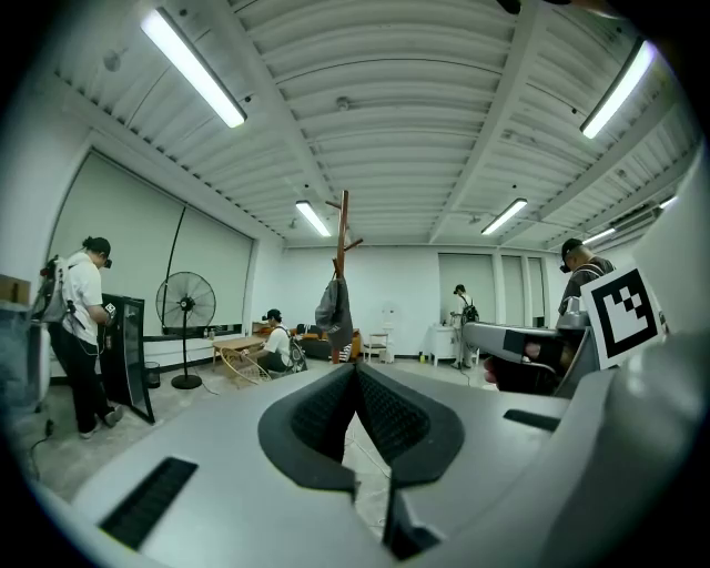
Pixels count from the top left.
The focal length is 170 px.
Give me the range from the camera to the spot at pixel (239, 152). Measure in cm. Approx. 200.8 cm
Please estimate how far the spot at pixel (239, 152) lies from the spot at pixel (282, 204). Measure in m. Approx. 1.696 m
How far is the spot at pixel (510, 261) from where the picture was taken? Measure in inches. Approx. 187.8 in
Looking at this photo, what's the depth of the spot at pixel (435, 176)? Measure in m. Approx. 2.620 m
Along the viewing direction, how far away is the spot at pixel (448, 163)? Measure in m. Approx. 2.253 m
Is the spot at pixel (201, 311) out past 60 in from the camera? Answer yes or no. Yes
